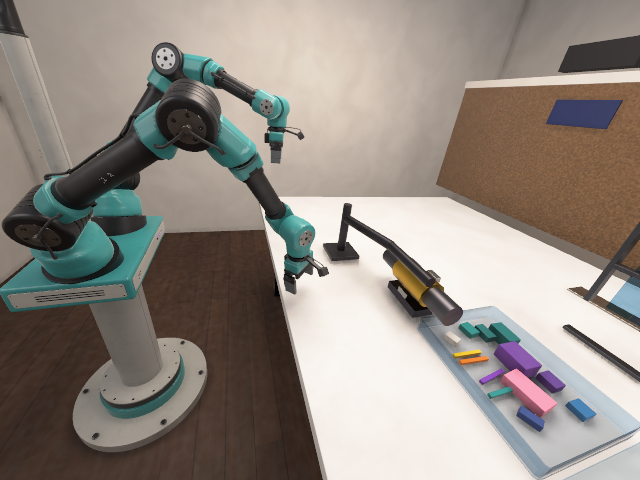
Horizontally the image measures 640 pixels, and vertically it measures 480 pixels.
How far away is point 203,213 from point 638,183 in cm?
314.9

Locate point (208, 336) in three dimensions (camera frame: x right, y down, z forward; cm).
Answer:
(-69.0, 59.7, 157.6)

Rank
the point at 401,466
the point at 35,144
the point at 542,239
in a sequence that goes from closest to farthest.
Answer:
1. the point at 401,466
2. the point at 35,144
3. the point at 542,239

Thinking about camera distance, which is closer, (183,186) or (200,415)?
(200,415)

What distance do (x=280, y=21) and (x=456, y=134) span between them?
180.2 cm

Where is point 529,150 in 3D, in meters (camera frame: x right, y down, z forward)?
(1.444, -0.617, 1.756)

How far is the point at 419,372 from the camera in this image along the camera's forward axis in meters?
0.662

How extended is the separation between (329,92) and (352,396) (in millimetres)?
2598

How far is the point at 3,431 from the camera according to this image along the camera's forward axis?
105.9 cm

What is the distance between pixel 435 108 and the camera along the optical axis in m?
2.853

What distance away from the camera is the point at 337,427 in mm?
528

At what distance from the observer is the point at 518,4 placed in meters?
2.583

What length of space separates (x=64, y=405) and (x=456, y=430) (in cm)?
162.5

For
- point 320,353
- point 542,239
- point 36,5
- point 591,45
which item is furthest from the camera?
point 542,239

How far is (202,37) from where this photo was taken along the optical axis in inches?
79.65

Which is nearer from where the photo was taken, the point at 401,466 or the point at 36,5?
the point at 401,466

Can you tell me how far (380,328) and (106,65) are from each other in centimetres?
268.4

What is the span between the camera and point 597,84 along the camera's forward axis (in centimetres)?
141.3

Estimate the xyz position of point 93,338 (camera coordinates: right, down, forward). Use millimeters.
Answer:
(-1319, 573, 1484)

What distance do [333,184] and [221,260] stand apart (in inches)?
57.98

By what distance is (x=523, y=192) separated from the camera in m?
1.806

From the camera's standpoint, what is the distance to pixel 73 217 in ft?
1.941

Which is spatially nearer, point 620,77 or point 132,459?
point 132,459
